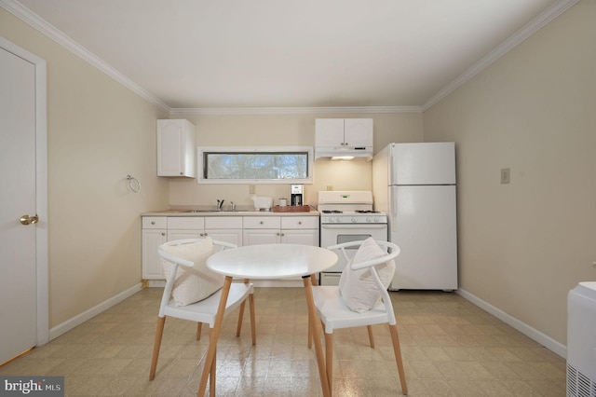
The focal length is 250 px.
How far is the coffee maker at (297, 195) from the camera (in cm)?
360.5
